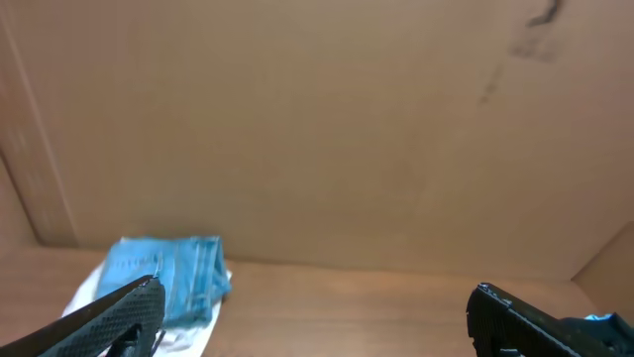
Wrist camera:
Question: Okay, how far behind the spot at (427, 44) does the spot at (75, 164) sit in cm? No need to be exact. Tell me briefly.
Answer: Around 9cm, I think.

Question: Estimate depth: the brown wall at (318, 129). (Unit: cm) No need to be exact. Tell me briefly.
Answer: 66cm.

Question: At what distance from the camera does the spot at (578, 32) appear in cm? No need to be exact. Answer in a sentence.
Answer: It's about 58cm away.

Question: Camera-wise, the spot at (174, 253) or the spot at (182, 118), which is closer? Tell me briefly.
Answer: The spot at (182, 118), it seems.

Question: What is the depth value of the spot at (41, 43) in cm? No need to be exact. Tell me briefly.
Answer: 53cm, roughly.

